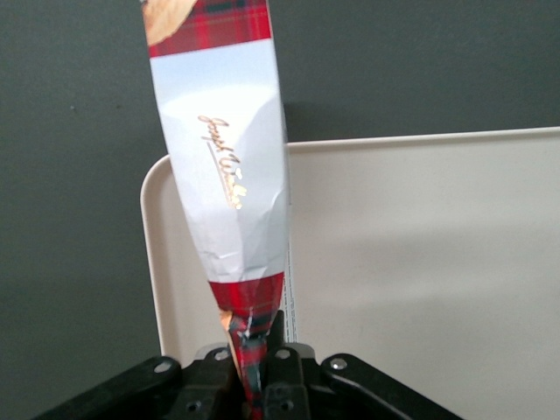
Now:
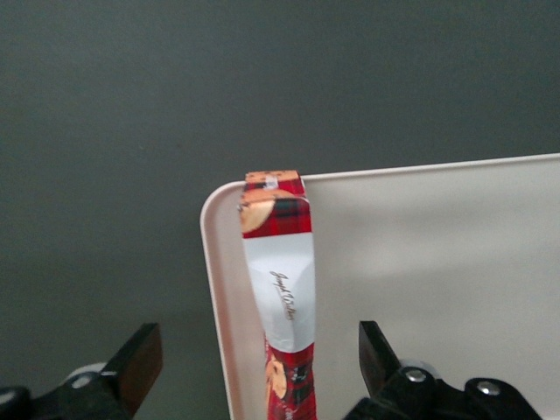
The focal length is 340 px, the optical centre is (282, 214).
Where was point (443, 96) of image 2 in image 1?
[420, 90]
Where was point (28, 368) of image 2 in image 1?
out of view
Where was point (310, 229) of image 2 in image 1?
moved
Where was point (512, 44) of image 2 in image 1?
[489, 38]
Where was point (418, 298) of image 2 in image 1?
[398, 305]
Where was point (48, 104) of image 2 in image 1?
out of view
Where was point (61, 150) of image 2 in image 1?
[8, 137]
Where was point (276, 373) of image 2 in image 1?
moved
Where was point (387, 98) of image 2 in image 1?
[362, 90]
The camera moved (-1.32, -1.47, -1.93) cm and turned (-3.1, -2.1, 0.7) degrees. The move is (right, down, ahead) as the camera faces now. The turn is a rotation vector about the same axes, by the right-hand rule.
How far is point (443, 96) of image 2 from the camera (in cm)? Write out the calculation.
Same point in image 1: (420, 90)
Lens distortion: small
Without the rotation = (420, 90) rotated by (3.1, 2.1, -0.7) degrees = (436, 65)
Parallax in y = 65 - 96 = -31 px
Pixels from centre = 65 - 214 = -149 px
Depth = (focal length · move down - pixels from centre · move ahead) / parallax = (340 · (-1.47) - (-149) · (-1.93)) / (-31) = (-499.8 - 287.57) / (-31) = -787.37 / (-31) = 25.4 cm
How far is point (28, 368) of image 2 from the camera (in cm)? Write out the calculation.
Same point in image 1: out of view, so can't triangulate
Depth ≈ 29.4 cm
